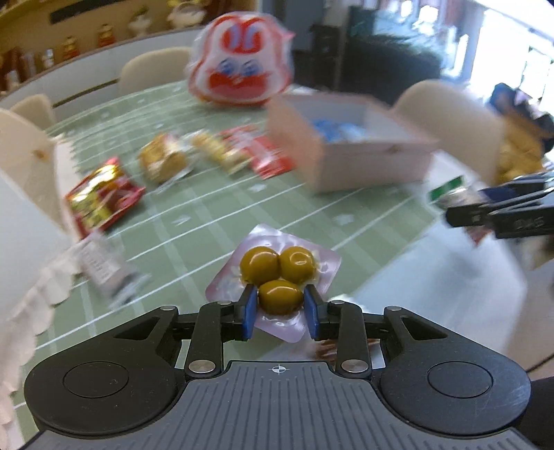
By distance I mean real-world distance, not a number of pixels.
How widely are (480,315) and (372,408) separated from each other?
243mm

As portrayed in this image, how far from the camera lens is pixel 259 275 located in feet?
0.504

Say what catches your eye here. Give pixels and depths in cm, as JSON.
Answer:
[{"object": "green grid-pattern desk", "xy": [194, 214], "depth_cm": 27.0}]

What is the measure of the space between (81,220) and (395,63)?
7.295 ft

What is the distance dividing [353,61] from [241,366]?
2.495 meters

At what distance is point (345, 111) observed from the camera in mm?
435

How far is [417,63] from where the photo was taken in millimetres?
1456

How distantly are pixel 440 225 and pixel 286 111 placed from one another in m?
0.257

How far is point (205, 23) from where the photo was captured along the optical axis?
3.591ft

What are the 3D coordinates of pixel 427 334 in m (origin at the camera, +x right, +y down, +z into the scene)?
(0.050, 0.035, 0.070)

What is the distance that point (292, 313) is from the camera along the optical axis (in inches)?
5.69

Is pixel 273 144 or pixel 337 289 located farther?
pixel 273 144

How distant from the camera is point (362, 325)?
3.17 inches

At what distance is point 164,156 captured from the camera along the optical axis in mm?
296

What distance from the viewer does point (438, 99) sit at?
24.06 inches

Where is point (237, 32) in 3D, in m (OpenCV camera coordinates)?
(-0.078, -0.383, 0.394)

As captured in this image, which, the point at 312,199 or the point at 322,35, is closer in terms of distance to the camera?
the point at 312,199

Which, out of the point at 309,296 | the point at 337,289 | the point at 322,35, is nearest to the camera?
the point at 309,296
